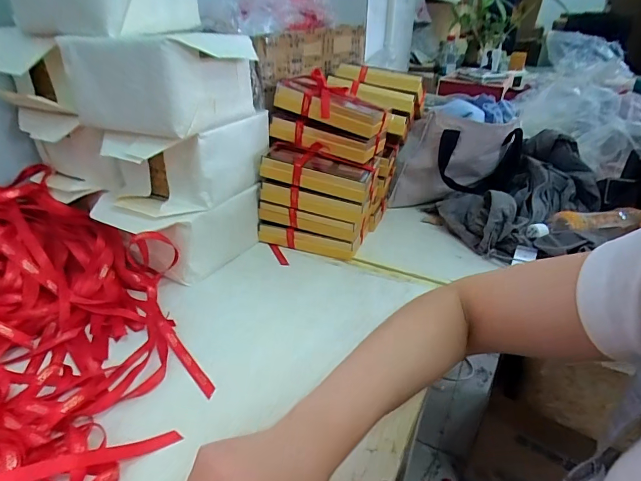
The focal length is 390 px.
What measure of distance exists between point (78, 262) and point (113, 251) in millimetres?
48

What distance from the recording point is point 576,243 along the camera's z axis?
0.57 metres

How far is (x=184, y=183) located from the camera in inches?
21.14

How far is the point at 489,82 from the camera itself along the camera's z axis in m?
0.92

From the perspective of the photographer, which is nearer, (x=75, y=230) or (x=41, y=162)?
(x=75, y=230)

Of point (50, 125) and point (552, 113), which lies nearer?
point (50, 125)

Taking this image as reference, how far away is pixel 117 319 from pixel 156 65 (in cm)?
30.8

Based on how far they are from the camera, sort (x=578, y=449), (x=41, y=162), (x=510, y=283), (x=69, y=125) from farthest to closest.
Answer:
1. (x=578, y=449)
2. (x=41, y=162)
3. (x=69, y=125)
4. (x=510, y=283)

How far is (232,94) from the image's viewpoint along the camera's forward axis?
0.54 metres

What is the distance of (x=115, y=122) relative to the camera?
0.50 m

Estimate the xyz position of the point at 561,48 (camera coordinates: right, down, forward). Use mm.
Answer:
(901, -718, 1465)

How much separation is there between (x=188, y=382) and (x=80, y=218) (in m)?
0.30

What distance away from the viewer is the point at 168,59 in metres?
0.43

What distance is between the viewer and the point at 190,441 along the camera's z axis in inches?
14.44

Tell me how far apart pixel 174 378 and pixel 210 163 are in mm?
275

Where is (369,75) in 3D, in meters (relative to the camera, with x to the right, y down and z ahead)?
(0.091, -0.306, 0.727)

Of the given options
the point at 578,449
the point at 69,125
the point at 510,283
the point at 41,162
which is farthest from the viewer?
the point at 578,449

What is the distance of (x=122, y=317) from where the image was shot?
498mm

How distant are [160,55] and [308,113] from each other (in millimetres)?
255

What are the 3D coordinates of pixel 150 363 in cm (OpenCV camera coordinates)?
(-19.0, 13.7, 43.8)

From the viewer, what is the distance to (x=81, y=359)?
1.467ft

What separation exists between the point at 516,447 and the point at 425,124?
737mm

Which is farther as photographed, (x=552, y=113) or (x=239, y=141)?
(x=552, y=113)
